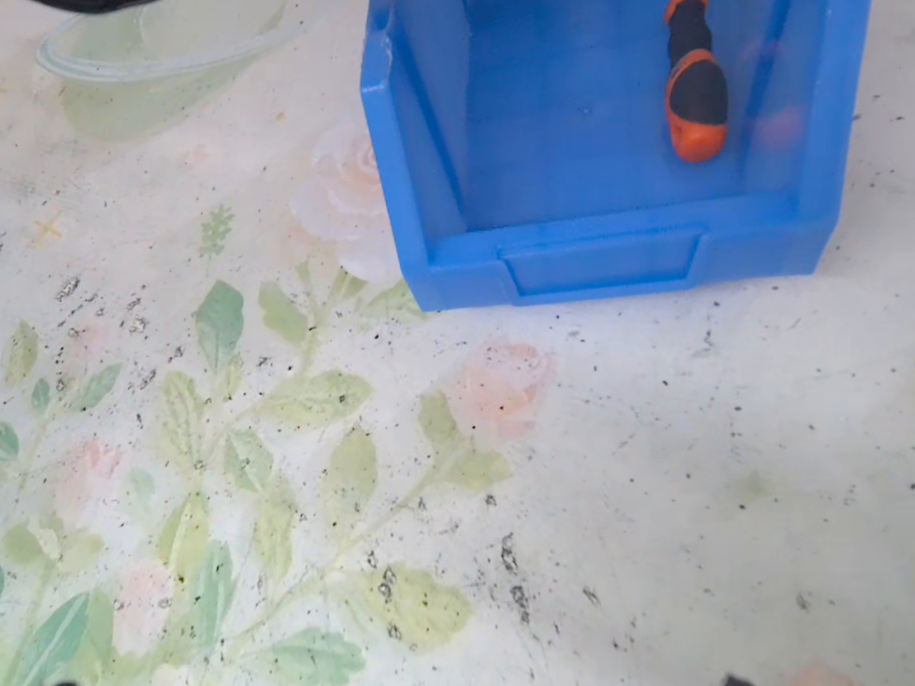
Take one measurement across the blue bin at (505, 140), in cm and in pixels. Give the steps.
True span ≈ 15.3 cm
Edges: (365, 45), (868, 12)
Span in pixels = √((868 - 365)² + (45 - 12)²) = 504 px
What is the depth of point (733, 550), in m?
0.23
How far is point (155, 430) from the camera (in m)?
0.33
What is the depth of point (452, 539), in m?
0.26
